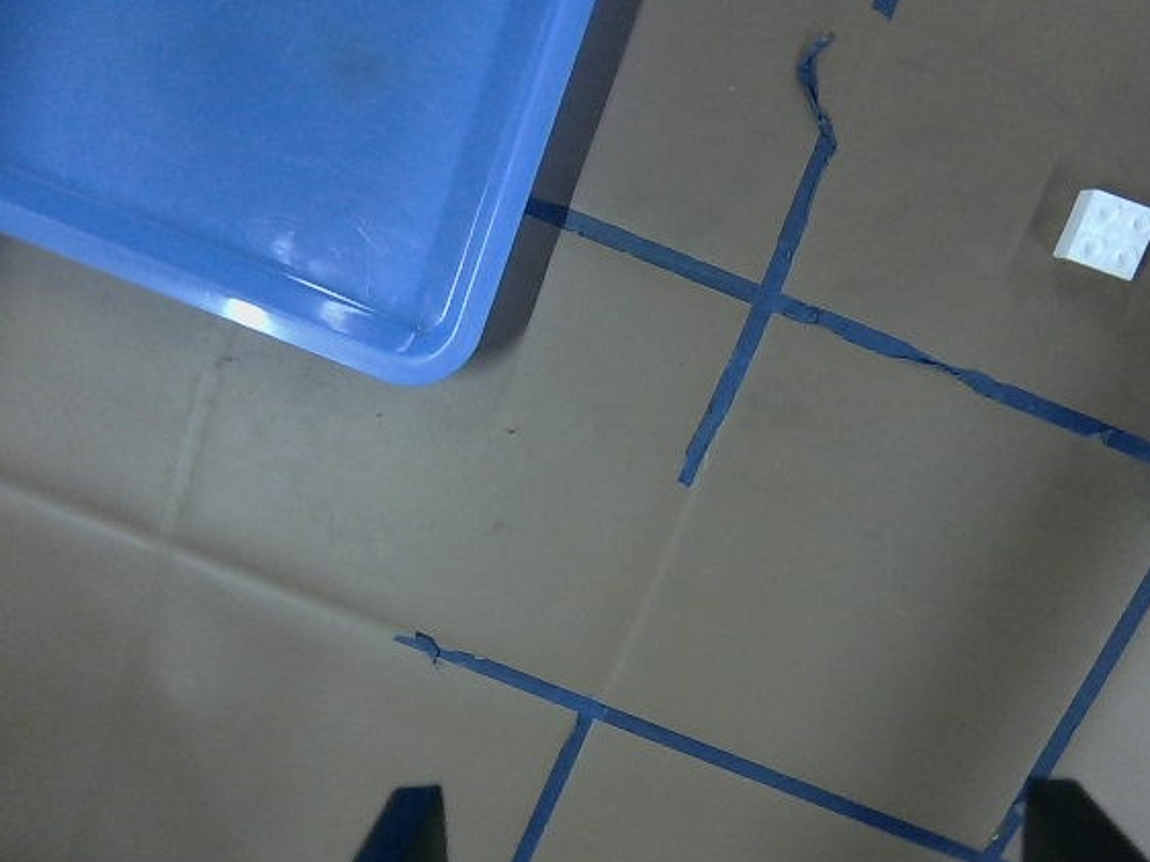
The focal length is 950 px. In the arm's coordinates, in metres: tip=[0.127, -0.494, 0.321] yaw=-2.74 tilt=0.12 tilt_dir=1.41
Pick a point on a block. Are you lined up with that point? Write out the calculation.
Block: pixel (1108, 234)
Spot straight below the gripper: (725, 453)
Gap right in the picture: about 0.171 m
Gap up in the picture: about 0.104 m
Picture right, in the arm's axes = (cos(yaw), sin(yaw)) = (cos(-2.74), sin(-2.74)) = (-0.920, -0.391)
Picture up, in the arm's axes = (-sin(yaw), cos(yaw)) = (0.391, -0.920)
Move = gap right * picture right + gap up * picture up = 0.171 * (-0.920, -0.391) + 0.104 * (0.391, -0.920) = (-0.117, -0.163) m
Goal = tip + move = (0.127, -0.494) + (-0.117, -0.163) = (0.010, -0.657) m
Length of the move = sqrt((-0.117)^2 + (-0.163)^2) = 0.201 m
Lined up (within 0.02 m)? 0.201 >= 0.02, so no
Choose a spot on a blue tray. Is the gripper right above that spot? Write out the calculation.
Blue tray: pixel (297, 152)
Spot straight below the gripper: (725, 453)
Gap right in the picture: about -0.204 m
Gap up in the picture: about 0.150 m
Picture right, in the arm's axes = (cos(yaw), sin(yaw)) = (cos(-2.74), sin(-2.74)) = (-0.920, -0.391)
Picture up, in the arm's axes = (-sin(yaw), cos(yaw)) = (0.391, -0.920)
Move = gap right * picture right + gap up * picture up = -0.204 * (-0.920, -0.391) + 0.150 * (0.391, -0.920) = (0.246, -0.058) m
Goal = tip + move = (0.127, -0.494) + (0.246, -0.058) = (0.373, -0.552) m
Length of the move = sqrt(0.246^2 + (-0.058)^2) = 0.253 m
Lined up (within 0.02 m)? 0.253 >= 0.02, so no
